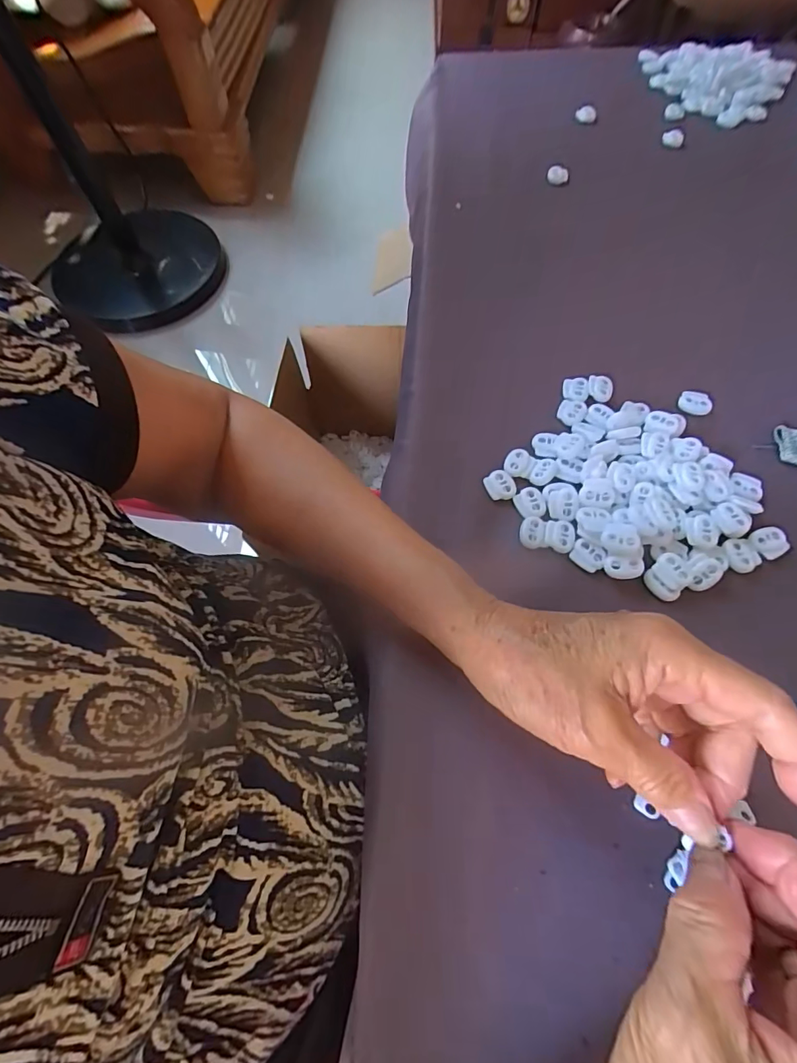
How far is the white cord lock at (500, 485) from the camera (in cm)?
31.8
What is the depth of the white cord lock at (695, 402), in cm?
34.4
